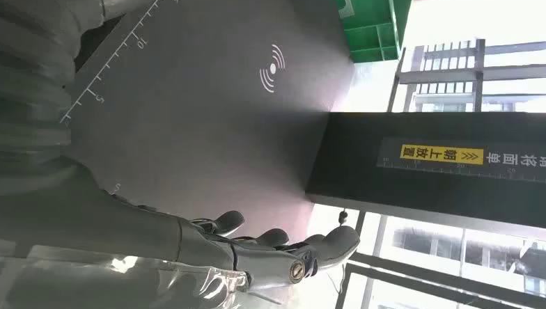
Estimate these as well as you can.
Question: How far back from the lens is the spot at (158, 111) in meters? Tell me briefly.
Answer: About 0.21 metres from the camera.

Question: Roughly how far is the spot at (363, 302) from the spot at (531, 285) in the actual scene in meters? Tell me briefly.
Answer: Somewhere around 1.28 metres.

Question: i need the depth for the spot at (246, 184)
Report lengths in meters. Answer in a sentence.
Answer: The spot at (246, 184) sits about 0.31 metres away.

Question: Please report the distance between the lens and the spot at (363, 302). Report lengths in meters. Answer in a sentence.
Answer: It's 2.67 metres away.

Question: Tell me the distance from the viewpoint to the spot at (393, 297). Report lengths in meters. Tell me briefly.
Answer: Depth: 2.58 metres.

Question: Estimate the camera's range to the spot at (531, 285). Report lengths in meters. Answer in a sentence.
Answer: I'd estimate 2.23 metres.

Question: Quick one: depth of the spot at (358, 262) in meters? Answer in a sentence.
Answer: The spot at (358, 262) sits about 2.79 metres away.

